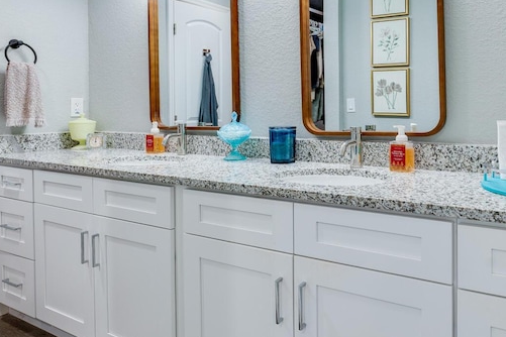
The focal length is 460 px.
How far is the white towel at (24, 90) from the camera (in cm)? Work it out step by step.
Edges: (22, 62), (23, 127)
Real size ≈ 36.5 cm
Apparent size = √((23 − 22)² + (127 − 62)²) = 65 px
Depth = focal length × real size / apparent size = 460 × 36.5 / 65 = 258.3 cm
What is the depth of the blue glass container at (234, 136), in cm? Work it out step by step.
Edges: (234, 111), (234, 161)
Real size ≈ 23.5 cm
Apparent size = 161 − 111 = 50 px
Depth = focal length × real size / apparent size = 460 × 23.5 / 50 = 216.2 cm
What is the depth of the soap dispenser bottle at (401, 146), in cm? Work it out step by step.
Edges: (401, 125), (401, 172)
Real size ≈ 18.4 cm
Apparent size = 172 − 125 = 47 px
Depth = focal length × real size / apparent size = 460 × 18.4 / 47 = 180.1 cm
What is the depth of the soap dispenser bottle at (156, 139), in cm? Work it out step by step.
Edges: (153, 121), (155, 154)
Real size ≈ 18.0 cm
Apparent size = √((155 − 153)² + (154 − 121)²) = 33 px
Depth = focal length × real size / apparent size = 460 × 18.0 / 33 = 250.9 cm
